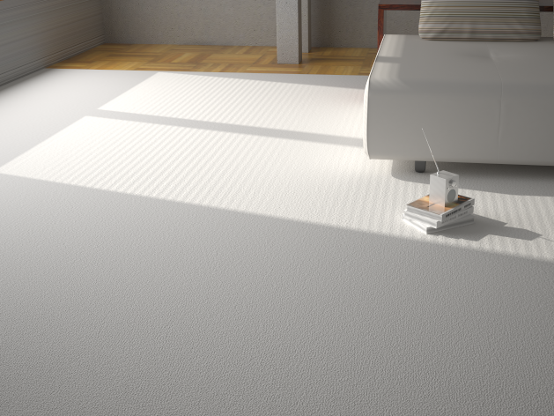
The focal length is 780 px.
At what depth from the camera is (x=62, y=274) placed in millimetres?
3103

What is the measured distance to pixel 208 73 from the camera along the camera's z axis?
6710mm

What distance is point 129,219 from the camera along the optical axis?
3612mm

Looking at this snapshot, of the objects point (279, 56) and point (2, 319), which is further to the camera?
point (279, 56)

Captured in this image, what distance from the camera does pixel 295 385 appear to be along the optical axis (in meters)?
2.36

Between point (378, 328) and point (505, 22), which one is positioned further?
point (505, 22)

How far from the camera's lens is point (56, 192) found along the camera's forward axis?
3.98m

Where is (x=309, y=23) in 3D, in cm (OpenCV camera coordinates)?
(32, -182, 756)

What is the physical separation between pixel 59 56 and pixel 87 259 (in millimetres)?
4580

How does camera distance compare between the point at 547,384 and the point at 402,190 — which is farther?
the point at 402,190

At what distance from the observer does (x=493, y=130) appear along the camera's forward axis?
389 centimetres

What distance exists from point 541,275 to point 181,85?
3971mm

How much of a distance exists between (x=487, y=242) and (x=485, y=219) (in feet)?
0.84

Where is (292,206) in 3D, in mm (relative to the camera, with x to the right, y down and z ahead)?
(76, -8, 3716)

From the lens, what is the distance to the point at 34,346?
8.56ft

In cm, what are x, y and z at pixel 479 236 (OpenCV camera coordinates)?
(87, 12, 333)

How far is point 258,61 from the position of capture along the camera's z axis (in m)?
7.21

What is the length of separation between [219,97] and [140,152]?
141cm

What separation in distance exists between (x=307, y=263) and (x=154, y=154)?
1.72 meters

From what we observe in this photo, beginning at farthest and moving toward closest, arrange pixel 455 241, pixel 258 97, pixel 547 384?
pixel 258 97 → pixel 455 241 → pixel 547 384

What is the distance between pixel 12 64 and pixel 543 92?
4498 mm

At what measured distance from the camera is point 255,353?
253 cm

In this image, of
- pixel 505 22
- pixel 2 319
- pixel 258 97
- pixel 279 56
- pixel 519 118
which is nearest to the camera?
pixel 2 319
